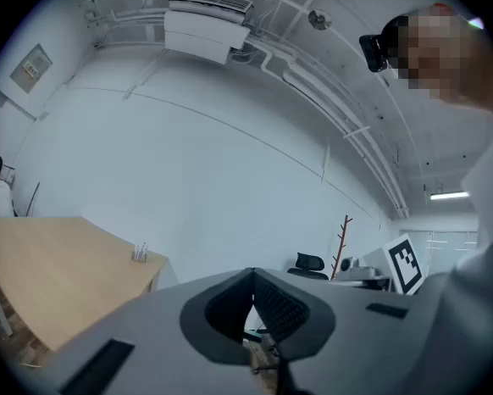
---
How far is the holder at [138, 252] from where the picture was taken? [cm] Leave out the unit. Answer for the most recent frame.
68
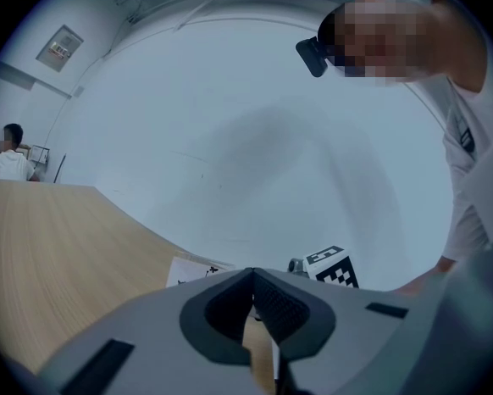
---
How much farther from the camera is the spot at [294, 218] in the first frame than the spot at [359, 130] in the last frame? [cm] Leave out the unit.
102
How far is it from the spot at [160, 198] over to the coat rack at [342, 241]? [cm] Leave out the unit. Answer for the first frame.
205
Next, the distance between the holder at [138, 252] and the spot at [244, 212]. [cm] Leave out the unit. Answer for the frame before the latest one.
92
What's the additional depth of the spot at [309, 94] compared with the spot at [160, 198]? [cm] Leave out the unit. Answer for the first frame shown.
19
